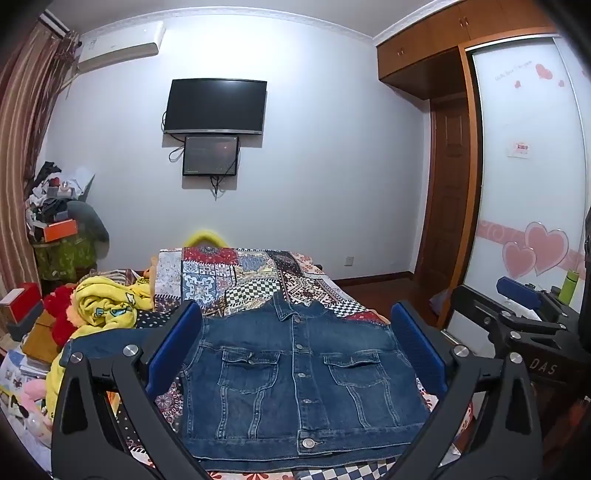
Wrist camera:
Pixel (146,298) — depth?
[a] 1.30 m
[b] 2.67 m
[c] 0.63 m
Answer:
c
Pixel (258,75) — depth?
[a] 2.97 m
[b] 6.23 m
[c] 0.67 m
[d] 1.41 m
Answer:
d
Pixel (256,146) — depth?
[a] 0.78 m
[b] 1.57 m
Answer:
b
Pixel (221,285) — depth?
[a] 0.82 m
[b] 1.36 m
Answer:
a
Pixel (203,405) — depth?
[a] 0.14 m
[b] 0.29 m
Answer:
b
